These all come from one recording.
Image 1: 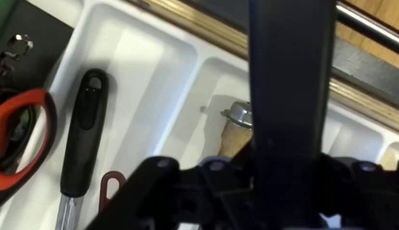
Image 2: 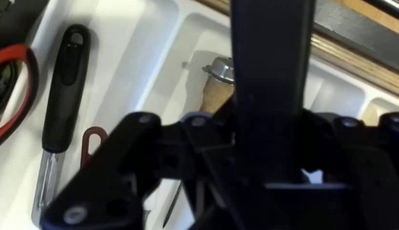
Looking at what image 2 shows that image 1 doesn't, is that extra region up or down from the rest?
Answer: down
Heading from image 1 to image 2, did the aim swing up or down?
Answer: down
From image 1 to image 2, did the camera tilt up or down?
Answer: down
